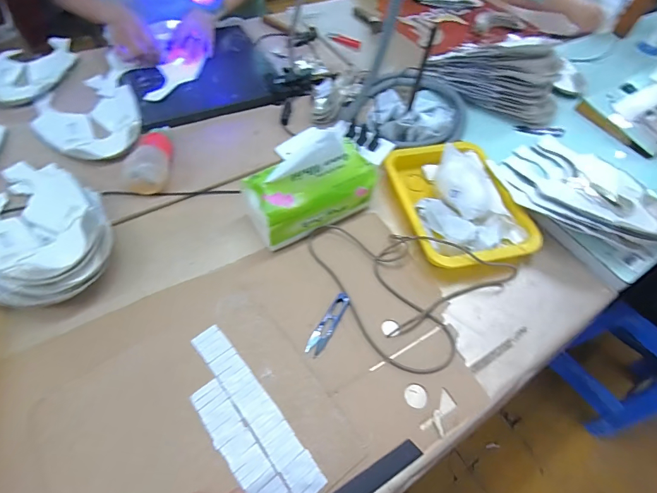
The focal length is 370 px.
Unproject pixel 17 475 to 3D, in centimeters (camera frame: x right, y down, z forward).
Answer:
(-33.5, 24.7, 39.6)

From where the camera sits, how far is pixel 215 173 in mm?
673

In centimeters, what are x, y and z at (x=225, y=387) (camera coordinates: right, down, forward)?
(-12.8, 17.5, 45.7)

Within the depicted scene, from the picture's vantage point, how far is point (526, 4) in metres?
1.082

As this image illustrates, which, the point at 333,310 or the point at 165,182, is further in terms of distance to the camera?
the point at 165,182

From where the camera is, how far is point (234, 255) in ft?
1.905

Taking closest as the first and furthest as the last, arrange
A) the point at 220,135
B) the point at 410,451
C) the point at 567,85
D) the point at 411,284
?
the point at 410,451
the point at 411,284
the point at 220,135
the point at 567,85

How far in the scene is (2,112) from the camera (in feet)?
2.272

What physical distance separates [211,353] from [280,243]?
0.192m

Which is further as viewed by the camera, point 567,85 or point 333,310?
point 567,85

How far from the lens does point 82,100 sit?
727 millimetres

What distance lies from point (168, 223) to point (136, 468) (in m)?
0.340

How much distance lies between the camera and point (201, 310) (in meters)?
0.514

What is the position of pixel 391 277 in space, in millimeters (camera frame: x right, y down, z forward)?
(98, 48, 567)

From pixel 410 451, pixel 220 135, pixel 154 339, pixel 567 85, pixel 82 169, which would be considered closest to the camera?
pixel 410 451

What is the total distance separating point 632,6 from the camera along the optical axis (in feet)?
3.304

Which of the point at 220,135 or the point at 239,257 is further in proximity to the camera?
the point at 220,135

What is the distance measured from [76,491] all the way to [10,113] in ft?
2.227

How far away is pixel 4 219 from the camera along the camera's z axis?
1.833 feet

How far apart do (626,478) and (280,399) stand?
1.214 metres

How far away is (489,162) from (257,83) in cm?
50.0

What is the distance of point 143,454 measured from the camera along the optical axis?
0.412m

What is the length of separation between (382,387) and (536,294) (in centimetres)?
29.4
